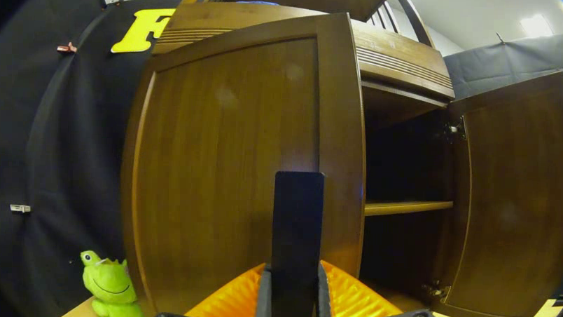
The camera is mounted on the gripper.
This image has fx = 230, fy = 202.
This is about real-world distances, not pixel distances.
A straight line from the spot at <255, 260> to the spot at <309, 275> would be 6.1 cm long.
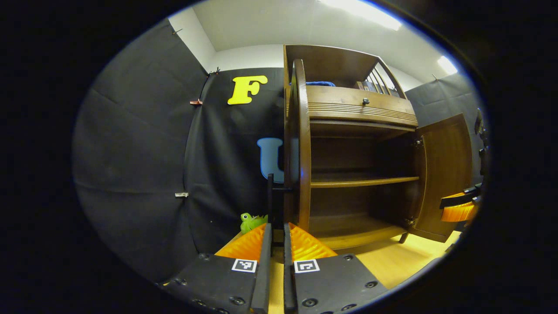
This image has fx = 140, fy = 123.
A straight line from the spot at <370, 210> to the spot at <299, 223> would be 87.8 cm long.
